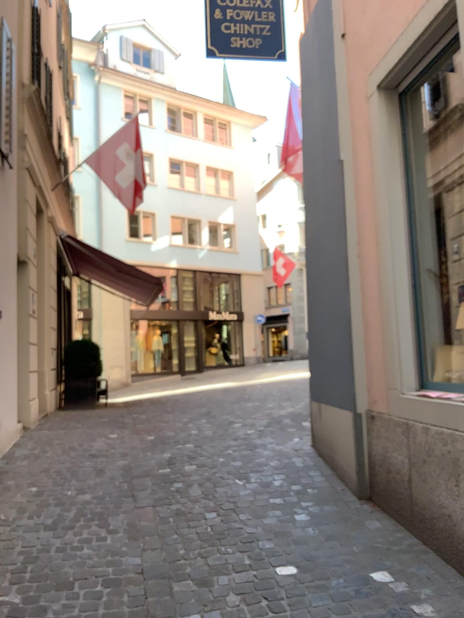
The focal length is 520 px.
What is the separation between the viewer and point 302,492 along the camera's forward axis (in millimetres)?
3766

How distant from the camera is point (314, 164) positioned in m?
4.36

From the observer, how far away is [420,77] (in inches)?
129

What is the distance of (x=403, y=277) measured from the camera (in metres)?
3.33

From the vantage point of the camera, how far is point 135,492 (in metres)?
3.85

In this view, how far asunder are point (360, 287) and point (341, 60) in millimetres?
1744

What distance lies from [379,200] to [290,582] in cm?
236

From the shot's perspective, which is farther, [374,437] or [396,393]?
[374,437]

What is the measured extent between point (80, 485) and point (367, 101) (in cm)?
351

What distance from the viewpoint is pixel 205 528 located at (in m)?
3.23

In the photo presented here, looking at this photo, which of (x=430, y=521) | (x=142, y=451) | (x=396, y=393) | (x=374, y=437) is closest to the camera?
(x=430, y=521)

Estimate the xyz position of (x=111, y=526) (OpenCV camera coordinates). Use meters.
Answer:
(-0.76, 1.37, 3.27)

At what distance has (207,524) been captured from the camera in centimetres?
330

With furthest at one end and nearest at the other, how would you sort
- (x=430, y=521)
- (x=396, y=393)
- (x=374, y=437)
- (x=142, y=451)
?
(x=142, y=451) → (x=374, y=437) → (x=396, y=393) → (x=430, y=521)

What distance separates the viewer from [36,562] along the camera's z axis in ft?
9.23

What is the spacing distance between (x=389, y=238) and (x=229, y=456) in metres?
2.40

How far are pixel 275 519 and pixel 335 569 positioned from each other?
699 millimetres

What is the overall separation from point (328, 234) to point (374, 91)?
1.13 metres

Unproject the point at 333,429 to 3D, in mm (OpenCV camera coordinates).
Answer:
(816, 995, 4238)

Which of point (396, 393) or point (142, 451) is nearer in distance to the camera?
point (396, 393)

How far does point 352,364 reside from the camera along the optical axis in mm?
3828

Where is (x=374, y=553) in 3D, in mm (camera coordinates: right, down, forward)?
(770, 1337, 2840)
